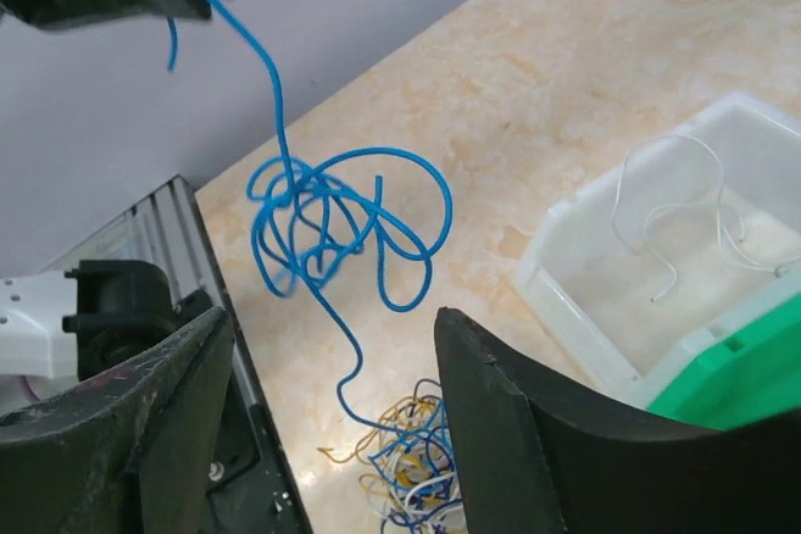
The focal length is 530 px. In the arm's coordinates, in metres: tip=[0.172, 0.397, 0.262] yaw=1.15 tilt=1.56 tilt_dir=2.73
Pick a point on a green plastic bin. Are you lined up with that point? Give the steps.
Green plastic bin: pixel (789, 363)
Where the gripper would land if it went straight down: (500, 512)
Error right in the picture: about 0.177 m
Error up in the picture: about 0.056 m
Picture right, in the arm's axes = (cos(yaw), sin(yaw)) = (cos(1.15), sin(1.15)) = (0.408, 0.913)
Picture up, in the arm's axes = (-sin(yaw), cos(yaw)) = (-0.913, 0.408)
Move = error right * picture right + error up * picture up = 0.177 * (0.408, 0.913) + 0.056 * (-0.913, 0.408) = (0.021, 0.184) m
Goal = tip + move = (0.172, 0.397) + (0.021, 0.184) = (0.193, 0.581) m
Distance to move = sqrt(0.021^2 + 0.184^2) = 0.185 m
Lined up (within 0.02 m)? 0.185 >= 0.02, so no
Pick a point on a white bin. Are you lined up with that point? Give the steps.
White bin: pixel (588, 283)
Where the gripper would land if it went straight down: (500, 512)
Error right in the picture: about 0.091 m
Error up in the picture: about 0.140 m
Picture right, in the arm's axes = (cos(yaw), sin(yaw)) = (cos(1.15), sin(1.15)) = (0.408, 0.913)
Picture up, in the arm's axes = (-sin(yaw), cos(yaw)) = (-0.913, 0.408)
Move = error right * picture right + error up * picture up = 0.091 * (0.408, 0.913) + 0.140 * (-0.913, 0.408) = (-0.091, 0.140) m
Goal = tip + move = (0.172, 0.397) + (-0.091, 0.140) = (0.081, 0.537) m
Distance to move = sqrt((-0.091)^2 + 0.140^2) = 0.167 m
Lined up (within 0.02 m)? 0.167 >= 0.02, so no
